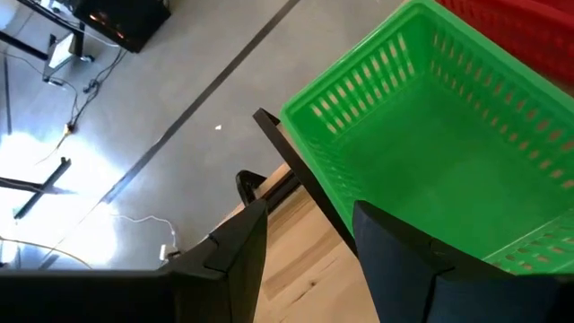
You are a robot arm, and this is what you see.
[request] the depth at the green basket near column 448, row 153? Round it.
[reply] Somewhere near 19 centimeters.
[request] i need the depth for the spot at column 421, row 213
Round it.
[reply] It's 19 centimeters away.
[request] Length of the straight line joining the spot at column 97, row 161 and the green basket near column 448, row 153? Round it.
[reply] My estimate is 266 centimeters.
